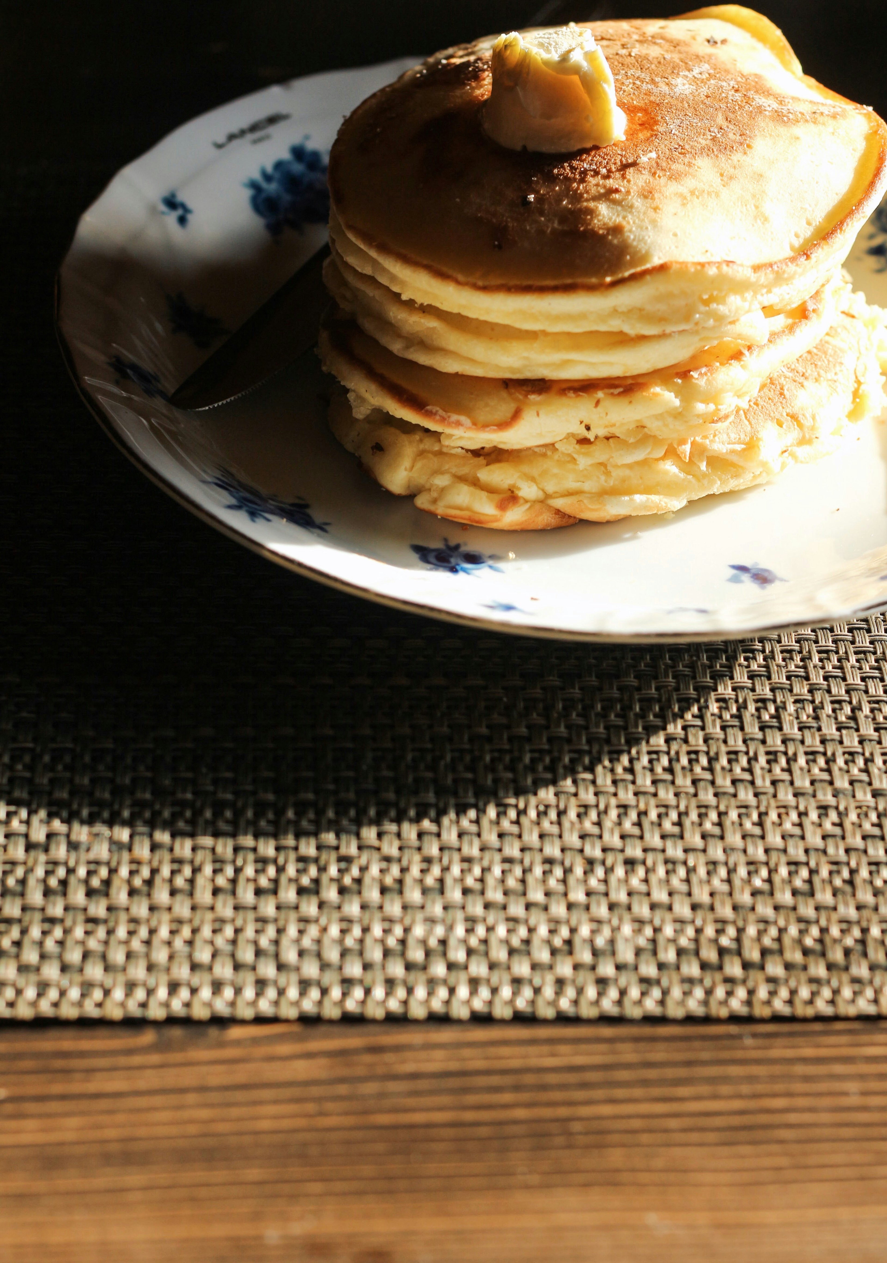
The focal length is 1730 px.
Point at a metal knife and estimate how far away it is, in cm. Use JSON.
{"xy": [260, 341], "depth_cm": 38.4}
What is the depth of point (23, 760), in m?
0.323
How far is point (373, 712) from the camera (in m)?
0.333
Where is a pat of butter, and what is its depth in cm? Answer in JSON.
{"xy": [551, 92], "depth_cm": 33.0}
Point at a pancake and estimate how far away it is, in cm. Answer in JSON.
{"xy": [570, 398], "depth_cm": 34.2}
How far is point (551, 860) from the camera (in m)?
0.314
